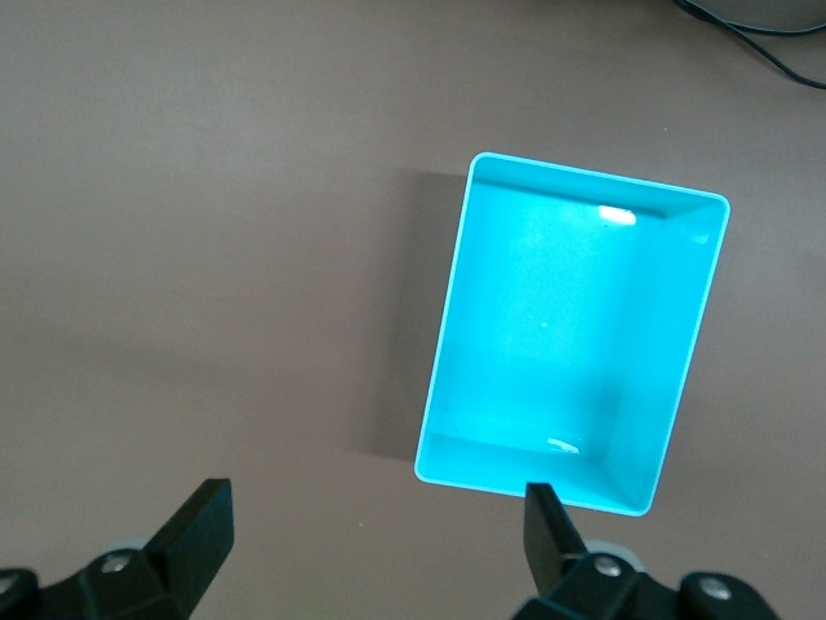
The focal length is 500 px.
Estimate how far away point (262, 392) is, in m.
0.588
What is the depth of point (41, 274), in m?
0.569
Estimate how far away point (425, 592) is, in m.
0.624
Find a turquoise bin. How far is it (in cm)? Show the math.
Location: (584, 270)
Edges: (442, 314), (690, 359)
Size in the image = √((690 - 442)² + (359 - 314)²) = 252 px
Real size ≈ 25.6 cm
Depth = focal length × real size / size in the image = 500 × 25.6 / 252 = 50.8 cm
